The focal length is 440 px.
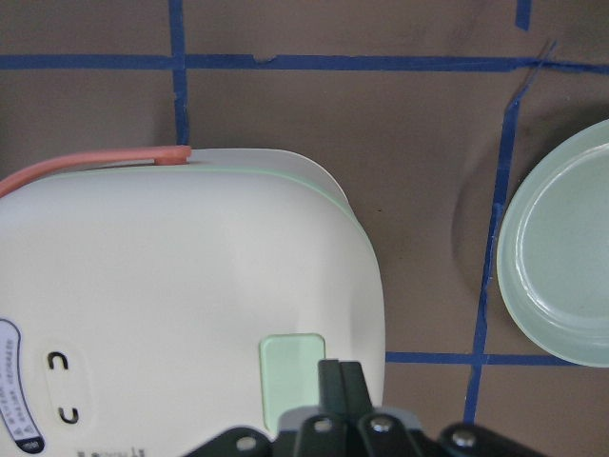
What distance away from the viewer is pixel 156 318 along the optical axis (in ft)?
0.572

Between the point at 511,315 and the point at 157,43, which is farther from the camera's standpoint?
the point at 511,315

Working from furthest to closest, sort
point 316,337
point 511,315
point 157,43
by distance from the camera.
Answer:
point 511,315 → point 157,43 → point 316,337

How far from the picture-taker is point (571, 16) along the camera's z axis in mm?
309

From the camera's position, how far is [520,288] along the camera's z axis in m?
0.346

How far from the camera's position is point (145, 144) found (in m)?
0.339

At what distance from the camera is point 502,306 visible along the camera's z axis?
369 mm

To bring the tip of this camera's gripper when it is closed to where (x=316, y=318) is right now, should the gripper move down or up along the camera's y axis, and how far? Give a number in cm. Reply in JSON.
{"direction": "up", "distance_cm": 2.3}

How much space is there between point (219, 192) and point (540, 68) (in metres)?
0.271

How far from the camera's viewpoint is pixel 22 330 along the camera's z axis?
176 mm

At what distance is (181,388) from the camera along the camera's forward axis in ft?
0.597

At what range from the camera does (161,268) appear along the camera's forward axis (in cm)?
17.0

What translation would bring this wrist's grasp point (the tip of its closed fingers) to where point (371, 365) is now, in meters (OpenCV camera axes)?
(0.016, 0.000, 0.025)

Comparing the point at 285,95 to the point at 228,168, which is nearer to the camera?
the point at 228,168

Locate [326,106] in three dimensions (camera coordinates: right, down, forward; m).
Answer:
(0.015, -0.091, 0.329)

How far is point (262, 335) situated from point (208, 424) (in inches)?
1.91

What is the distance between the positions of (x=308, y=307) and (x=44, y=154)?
280mm

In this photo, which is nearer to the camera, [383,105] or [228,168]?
[228,168]

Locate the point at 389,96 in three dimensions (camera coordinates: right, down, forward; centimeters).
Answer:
(6.1, -9.7, 32.6)

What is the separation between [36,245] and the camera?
169 mm

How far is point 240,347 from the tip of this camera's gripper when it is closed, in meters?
0.042

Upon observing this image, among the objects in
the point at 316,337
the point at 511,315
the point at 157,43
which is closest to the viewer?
the point at 316,337

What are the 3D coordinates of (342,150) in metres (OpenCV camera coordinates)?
(0.027, -0.059, 0.337)

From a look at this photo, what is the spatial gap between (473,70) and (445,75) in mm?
20

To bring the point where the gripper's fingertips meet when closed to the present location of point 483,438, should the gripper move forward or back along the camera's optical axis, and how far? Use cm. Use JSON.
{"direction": "back", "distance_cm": 5.5}

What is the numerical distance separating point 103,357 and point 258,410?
67mm

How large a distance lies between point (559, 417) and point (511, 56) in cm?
31.4
